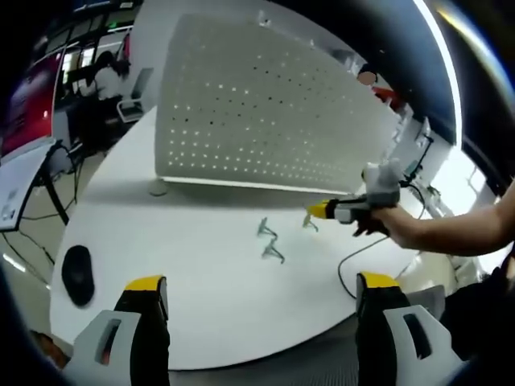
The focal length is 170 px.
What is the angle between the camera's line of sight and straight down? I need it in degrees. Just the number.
54

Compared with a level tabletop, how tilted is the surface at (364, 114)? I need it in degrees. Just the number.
89

